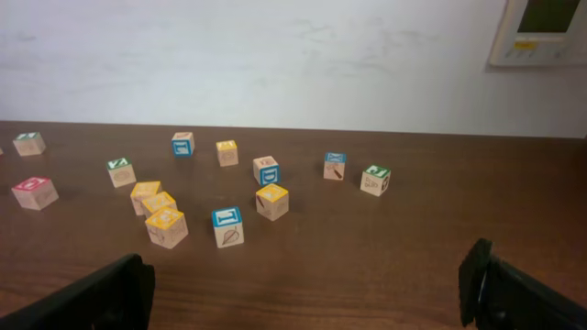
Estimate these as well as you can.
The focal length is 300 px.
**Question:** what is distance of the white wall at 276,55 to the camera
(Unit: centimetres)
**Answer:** 56.0 centimetres.

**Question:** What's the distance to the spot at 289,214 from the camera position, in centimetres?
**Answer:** 38.5 centimetres.

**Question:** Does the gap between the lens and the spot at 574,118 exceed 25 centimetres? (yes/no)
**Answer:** Yes.

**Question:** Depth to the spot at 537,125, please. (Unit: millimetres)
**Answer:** 600 millimetres.

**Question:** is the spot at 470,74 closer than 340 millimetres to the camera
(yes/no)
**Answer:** No.

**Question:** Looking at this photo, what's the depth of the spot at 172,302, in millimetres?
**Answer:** 274 millimetres.

